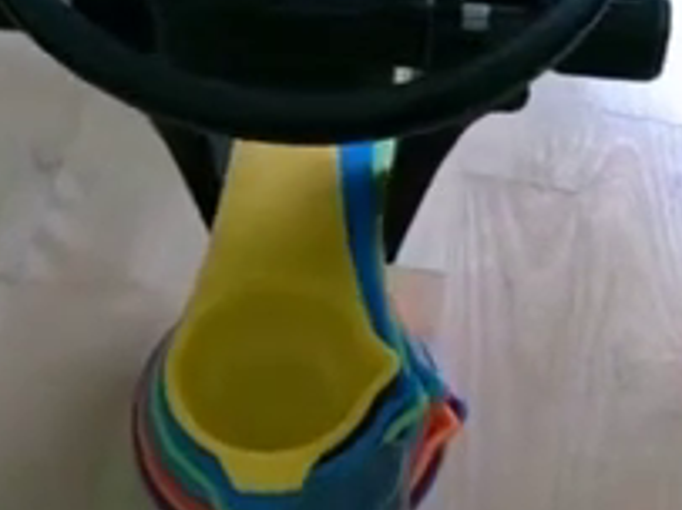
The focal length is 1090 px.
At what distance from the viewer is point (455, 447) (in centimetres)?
34.8

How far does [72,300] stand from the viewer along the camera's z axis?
0.372 meters

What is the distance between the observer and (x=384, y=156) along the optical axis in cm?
31.1

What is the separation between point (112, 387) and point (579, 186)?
0.607 ft

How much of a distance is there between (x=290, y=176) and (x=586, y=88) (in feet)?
0.596

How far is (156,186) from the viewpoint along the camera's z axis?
1.312 feet

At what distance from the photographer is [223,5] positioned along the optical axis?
204 millimetres

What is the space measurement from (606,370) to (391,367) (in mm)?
113

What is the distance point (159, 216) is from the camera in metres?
0.393

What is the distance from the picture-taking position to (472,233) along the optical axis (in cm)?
39.5

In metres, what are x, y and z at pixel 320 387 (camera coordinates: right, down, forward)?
(-0.004, 0.035, 0.286)

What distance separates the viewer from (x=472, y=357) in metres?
0.367

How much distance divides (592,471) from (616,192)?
11.7 centimetres

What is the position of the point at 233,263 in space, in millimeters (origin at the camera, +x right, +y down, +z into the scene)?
(-27, 3, 294)

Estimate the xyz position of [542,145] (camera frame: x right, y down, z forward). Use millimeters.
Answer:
(79, -42, 420)

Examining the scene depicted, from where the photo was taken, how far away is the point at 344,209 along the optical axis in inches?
11.78
